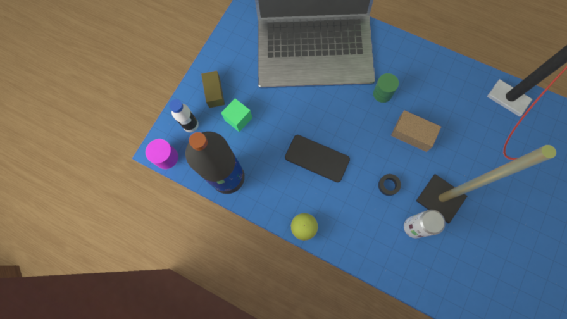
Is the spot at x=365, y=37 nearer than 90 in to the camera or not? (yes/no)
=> Yes.
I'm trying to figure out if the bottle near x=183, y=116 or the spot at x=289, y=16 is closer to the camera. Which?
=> The bottle near x=183, y=116.
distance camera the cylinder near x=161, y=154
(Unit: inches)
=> 36.9 in.
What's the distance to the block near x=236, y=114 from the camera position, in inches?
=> 38.1 in.
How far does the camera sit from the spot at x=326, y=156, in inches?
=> 38.5 in.
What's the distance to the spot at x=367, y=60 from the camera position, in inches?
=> 41.0 in.
